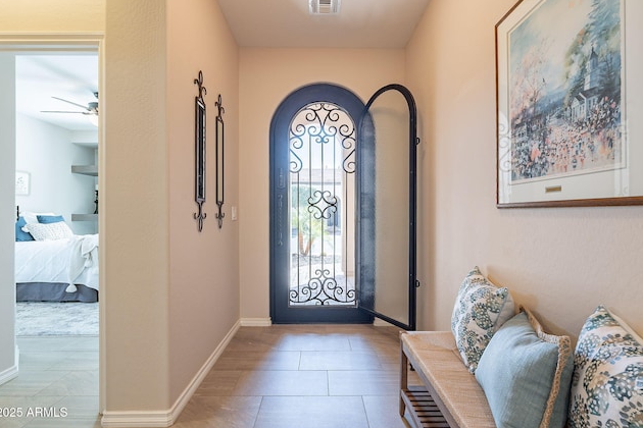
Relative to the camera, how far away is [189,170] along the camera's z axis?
195 cm

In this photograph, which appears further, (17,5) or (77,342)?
(77,342)

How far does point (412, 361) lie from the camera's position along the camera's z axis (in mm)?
1625

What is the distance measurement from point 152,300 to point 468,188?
186 centimetres

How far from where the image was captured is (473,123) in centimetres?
187

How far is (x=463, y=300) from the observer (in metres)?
1.58

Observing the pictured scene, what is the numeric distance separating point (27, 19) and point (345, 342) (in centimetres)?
293

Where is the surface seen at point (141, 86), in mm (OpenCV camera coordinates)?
(-918, -652, 1662)

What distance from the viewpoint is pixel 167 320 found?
1679mm

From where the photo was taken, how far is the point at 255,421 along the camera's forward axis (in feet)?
5.67

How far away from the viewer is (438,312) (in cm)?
238

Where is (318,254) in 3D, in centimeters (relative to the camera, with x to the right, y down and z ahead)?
(-3, 41, 329)

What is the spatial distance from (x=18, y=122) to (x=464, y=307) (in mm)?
7123

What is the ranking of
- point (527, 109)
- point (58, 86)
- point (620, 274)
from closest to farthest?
point (620, 274) < point (527, 109) < point (58, 86)

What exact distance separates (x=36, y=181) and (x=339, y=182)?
5715mm

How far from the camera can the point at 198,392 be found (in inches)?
78.8

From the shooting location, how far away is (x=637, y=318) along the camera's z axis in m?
0.93

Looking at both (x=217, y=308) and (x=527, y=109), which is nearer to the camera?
(x=527, y=109)

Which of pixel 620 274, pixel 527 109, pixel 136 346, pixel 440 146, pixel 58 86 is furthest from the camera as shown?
pixel 58 86

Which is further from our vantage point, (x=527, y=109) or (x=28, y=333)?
(x=28, y=333)

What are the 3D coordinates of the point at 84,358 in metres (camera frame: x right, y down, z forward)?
(-1.84, 1.12, 2.53)

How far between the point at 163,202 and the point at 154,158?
0.23 metres

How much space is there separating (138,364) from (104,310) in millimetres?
327
